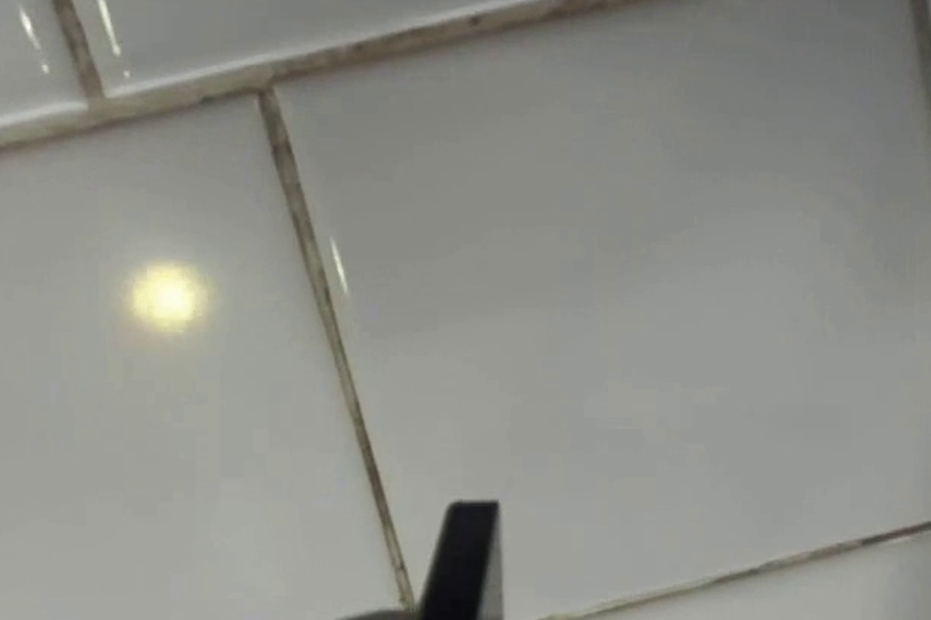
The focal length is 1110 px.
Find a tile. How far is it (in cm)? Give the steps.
Pixel: (645, 285)
Opposite edges: (587, 18), (717, 575)
Size in pixels = sqrt((717 - 587)^2 + (575 - 18)^2) = 572 px
Actual size ≈ 10.3 cm
Depth = focal length * actual size / size in pixels = 1110 * 10.3 / 572 = 20.0 cm
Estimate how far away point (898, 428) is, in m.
0.206
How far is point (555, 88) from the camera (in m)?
0.190
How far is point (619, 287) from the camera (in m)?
0.197
